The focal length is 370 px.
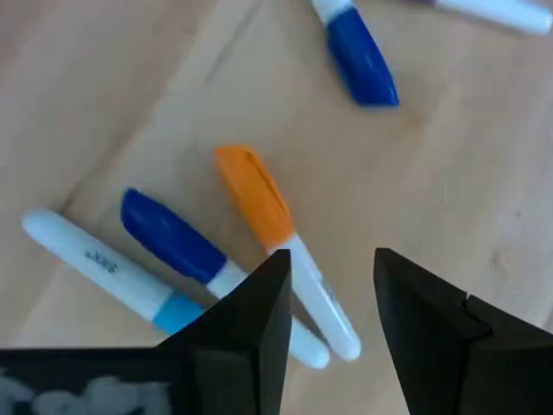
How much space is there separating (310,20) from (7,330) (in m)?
0.149

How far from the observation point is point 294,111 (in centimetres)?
13.8

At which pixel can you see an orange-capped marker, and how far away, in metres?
(258, 198), 0.129 metres

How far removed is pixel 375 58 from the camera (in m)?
0.131

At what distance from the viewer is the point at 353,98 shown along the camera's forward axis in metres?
0.140

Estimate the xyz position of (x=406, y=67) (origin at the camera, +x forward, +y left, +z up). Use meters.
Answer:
(0.142, -0.050, 0.054)

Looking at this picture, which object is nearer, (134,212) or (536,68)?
(134,212)

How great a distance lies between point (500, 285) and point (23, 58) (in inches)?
7.64

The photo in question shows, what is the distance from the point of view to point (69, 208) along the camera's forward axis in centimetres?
13.1

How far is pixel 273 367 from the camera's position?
7.4 cm

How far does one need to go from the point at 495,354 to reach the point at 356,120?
4.14 inches

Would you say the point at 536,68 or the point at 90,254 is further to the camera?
the point at 536,68

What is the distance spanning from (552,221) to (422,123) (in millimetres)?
72

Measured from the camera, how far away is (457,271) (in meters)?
0.146

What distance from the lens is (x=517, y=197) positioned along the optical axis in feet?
0.485

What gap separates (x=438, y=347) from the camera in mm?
67

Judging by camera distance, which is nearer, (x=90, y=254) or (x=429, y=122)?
(x=90, y=254)

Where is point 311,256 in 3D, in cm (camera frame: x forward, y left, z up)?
(13.9, -1.3, -1.8)
